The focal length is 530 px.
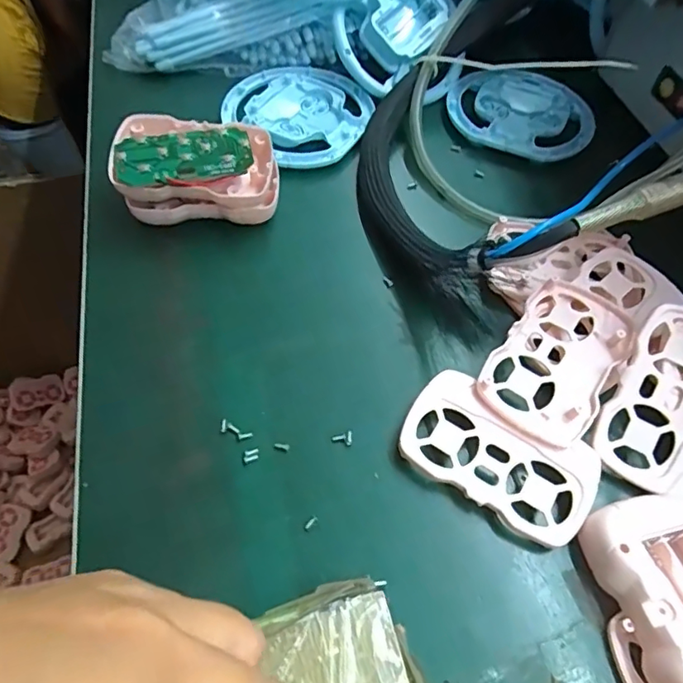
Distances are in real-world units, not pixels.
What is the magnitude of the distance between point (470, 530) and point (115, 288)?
0.759 ft

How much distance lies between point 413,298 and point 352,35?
240mm

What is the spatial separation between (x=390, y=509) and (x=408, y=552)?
0.79 inches

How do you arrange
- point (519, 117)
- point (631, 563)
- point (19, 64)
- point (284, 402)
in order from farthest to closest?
1. point (19, 64)
2. point (519, 117)
3. point (284, 402)
4. point (631, 563)

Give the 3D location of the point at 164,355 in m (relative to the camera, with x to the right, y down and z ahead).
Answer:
(-0.091, 0.007, 0.276)

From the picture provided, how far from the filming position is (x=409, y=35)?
393mm

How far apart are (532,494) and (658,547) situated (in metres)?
0.05

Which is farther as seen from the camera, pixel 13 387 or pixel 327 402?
pixel 13 387

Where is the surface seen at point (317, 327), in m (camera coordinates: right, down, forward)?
(-0.013, -0.007, 0.290)

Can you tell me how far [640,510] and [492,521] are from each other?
62mm

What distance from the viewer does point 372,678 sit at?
188 mm

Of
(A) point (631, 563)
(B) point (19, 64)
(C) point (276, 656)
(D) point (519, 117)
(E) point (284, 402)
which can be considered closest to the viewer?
(C) point (276, 656)

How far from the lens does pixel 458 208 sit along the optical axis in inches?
13.94

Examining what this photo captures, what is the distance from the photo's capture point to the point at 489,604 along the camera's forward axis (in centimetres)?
22.5

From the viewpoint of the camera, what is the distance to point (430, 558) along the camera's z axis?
0.772 feet

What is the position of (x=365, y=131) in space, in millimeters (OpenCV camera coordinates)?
(17, -148, 374)

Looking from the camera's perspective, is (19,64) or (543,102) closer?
(543,102)

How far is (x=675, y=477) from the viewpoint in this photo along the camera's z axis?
0.25m

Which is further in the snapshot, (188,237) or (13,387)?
(13,387)

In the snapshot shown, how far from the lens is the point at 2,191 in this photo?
656 millimetres

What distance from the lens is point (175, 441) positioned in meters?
0.25

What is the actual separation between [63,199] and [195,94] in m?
0.37

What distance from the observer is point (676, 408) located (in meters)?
0.25
